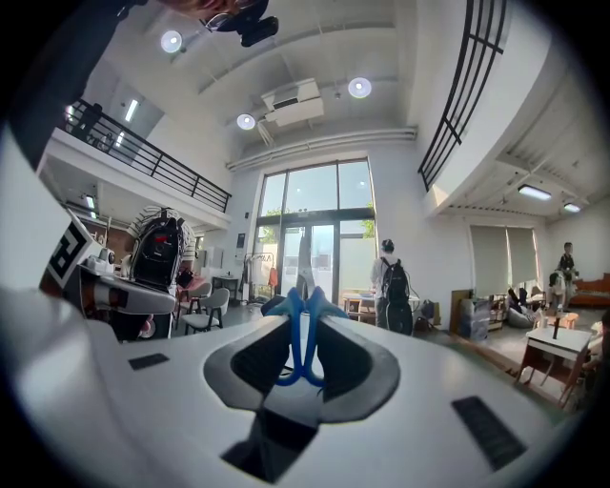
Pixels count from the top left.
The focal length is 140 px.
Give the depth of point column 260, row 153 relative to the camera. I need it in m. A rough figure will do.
About 4.27 metres from the camera.
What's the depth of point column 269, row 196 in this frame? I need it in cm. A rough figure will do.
471 centimetres from the camera.
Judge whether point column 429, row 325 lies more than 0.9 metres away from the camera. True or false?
True
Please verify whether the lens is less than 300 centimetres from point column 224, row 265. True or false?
False
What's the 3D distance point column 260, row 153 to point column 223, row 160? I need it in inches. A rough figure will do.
Roughly 59 inches in a straight line.
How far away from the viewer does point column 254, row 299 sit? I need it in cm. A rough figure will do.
411 centimetres or so.
